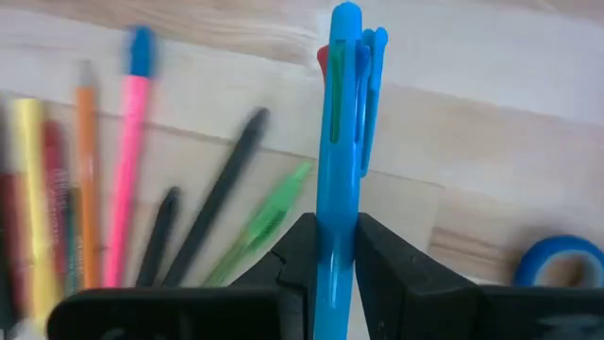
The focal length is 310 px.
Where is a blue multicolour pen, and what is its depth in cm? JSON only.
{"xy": [355, 55], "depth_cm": 8.6}
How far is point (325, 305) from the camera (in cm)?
9.1
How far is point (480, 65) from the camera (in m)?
0.147
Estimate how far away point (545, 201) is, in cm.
15.3
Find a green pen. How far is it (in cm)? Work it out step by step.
Position in the image: (269, 216)
Edge pixels: (250, 220), (271, 235)
Apparent size = √((271 - 250)² + (235 - 220)²) = 26 px
Physical size ≈ 1.3 cm
Depth = focal length · physical size / apparent size = 310 · 1.3 / 26 = 15.5 cm
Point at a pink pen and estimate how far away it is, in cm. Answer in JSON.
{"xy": [142, 50], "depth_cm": 15.4}
